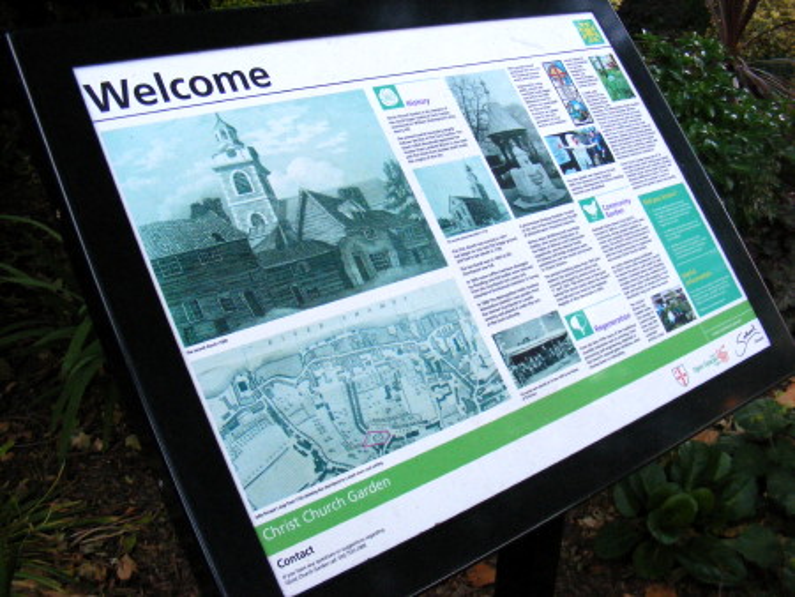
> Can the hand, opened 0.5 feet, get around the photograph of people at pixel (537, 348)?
Yes.
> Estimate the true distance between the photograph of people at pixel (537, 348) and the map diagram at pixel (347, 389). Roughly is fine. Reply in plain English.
1 foot
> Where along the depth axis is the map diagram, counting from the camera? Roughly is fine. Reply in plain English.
About 5 feet.
